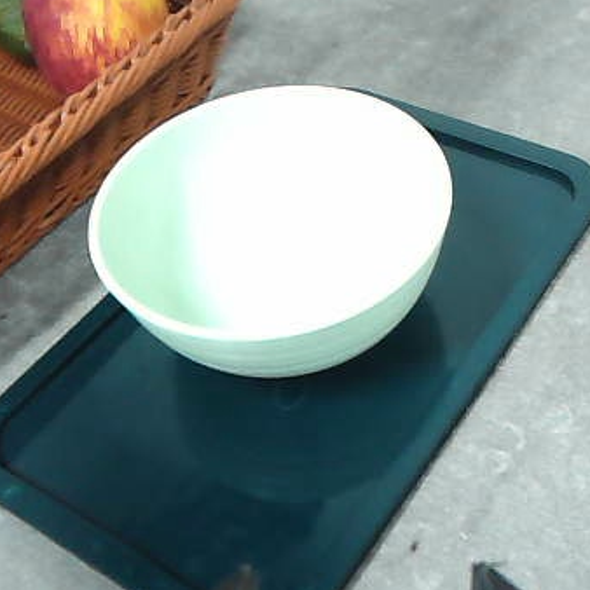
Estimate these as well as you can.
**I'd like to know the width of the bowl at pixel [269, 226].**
12.8cm

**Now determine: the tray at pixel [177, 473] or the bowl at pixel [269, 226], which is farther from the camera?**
The bowl

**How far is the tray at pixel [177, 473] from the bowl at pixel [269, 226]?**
11.9cm

